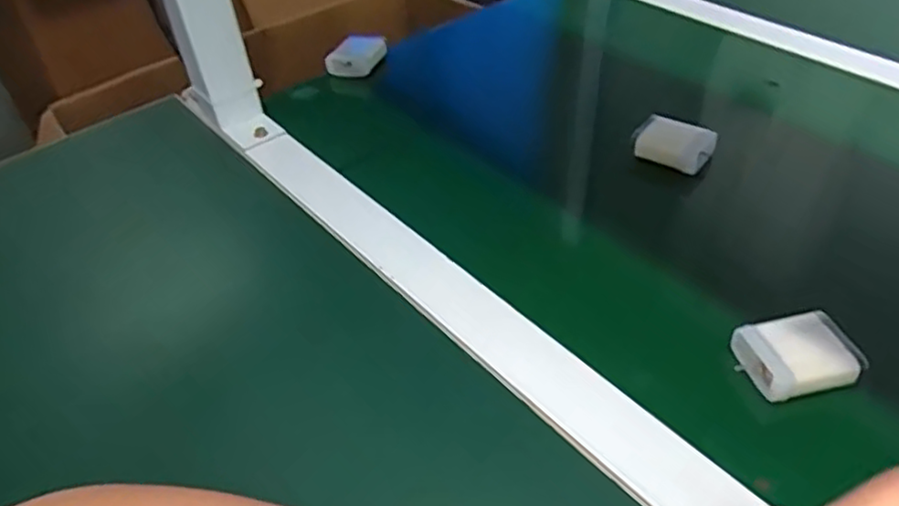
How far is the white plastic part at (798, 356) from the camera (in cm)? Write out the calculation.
Opposite edges: (736, 369), (853, 342)
True size ≈ 6.3 cm
Apparent size = √((853 - 736)² + (369 - 342)²) = 120 px
Focal length ≈ 690 px
Distance from the camera = focal length × true size / apparent size = 690 × 6.3 / 120 = 36.2 cm
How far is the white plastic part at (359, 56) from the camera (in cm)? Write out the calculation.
Opposite edges: (326, 56), (385, 56)
True size ≈ 5.5 cm
Apparent size = 385 - 326 = 59 px
Distance from the camera = focal length × true size / apparent size = 690 × 5.5 / 59 = 64.3 cm
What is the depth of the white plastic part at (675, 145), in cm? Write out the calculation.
Opposite edges: (633, 133), (711, 155)
True size ≈ 6.1 cm
Apparent size = √((711 - 633)² + (155 - 133)²) = 81 px
Distance from the camera = focal length × true size / apparent size = 690 × 6.1 / 81 = 52.0 cm
